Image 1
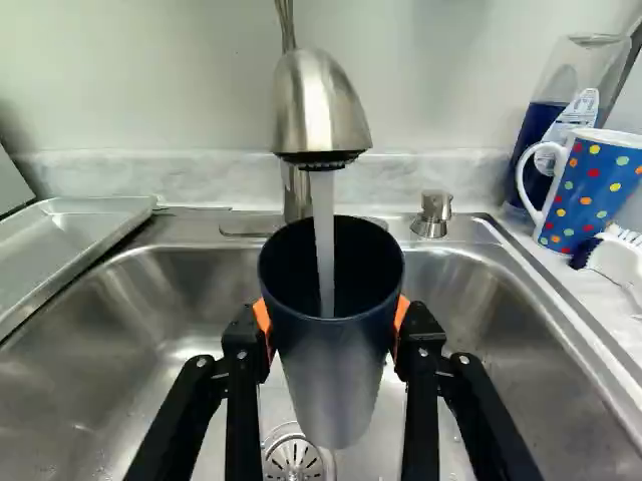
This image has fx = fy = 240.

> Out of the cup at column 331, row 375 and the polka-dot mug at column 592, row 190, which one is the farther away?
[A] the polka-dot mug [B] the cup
A
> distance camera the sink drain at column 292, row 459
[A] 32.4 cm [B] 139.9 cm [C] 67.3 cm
A
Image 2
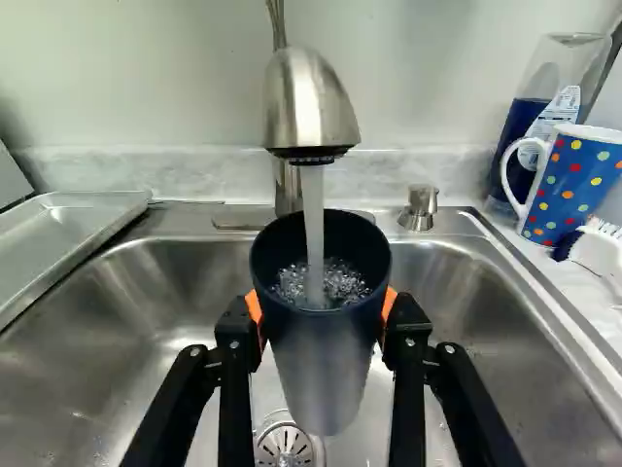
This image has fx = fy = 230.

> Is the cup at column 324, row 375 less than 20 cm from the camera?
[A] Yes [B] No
A
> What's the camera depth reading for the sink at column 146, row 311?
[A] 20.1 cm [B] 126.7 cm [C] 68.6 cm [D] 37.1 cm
D
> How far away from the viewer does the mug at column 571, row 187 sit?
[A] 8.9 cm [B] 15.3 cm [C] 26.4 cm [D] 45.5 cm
C
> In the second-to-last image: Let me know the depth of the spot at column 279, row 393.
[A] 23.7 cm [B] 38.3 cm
B
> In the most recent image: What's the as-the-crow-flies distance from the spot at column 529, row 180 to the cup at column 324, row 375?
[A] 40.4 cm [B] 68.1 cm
A
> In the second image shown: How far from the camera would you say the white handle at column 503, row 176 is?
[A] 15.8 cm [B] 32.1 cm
B
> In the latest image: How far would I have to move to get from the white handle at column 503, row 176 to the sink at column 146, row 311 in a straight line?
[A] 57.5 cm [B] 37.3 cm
A
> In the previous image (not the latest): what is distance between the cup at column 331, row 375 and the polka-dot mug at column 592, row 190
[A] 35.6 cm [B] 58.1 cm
A
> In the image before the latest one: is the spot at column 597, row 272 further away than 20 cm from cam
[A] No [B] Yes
B
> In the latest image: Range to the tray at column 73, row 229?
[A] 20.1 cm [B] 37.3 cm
B
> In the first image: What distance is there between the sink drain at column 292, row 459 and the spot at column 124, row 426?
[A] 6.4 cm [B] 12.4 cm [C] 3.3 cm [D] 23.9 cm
D
